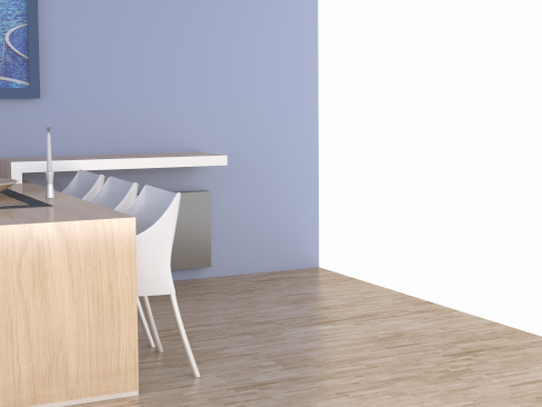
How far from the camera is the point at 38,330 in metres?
3.82

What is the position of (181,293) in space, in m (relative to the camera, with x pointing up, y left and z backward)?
(-0.55, 0.55, -6.12)

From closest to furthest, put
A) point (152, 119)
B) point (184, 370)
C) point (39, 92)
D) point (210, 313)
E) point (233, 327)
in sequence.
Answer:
point (184, 370)
point (233, 327)
point (210, 313)
point (39, 92)
point (152, 119)

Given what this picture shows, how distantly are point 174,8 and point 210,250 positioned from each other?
159 cm

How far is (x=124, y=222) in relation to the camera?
392cm

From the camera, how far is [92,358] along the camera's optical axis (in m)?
3.92

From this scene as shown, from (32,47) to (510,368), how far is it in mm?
3400

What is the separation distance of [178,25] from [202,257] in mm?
1519

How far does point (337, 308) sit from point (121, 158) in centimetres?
154

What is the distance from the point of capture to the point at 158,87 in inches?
251

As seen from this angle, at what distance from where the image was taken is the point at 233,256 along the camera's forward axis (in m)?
6.70

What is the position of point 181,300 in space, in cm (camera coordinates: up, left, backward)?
(-57, 53, -588)

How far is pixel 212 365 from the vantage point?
175 inches

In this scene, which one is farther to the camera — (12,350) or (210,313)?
(210,313)

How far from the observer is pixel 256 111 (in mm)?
6673

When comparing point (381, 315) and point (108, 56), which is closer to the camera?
point (381, 315)

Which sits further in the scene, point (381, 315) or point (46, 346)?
point (381, 315)

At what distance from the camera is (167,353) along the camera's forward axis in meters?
4.67

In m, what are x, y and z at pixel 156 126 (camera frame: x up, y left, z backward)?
(0.50, 0.74, -6.38)

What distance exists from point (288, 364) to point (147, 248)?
33.4 inches

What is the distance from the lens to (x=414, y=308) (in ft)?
18.2

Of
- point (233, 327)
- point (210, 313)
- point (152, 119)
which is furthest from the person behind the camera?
point (152, 119)

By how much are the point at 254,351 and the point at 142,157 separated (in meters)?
1.76
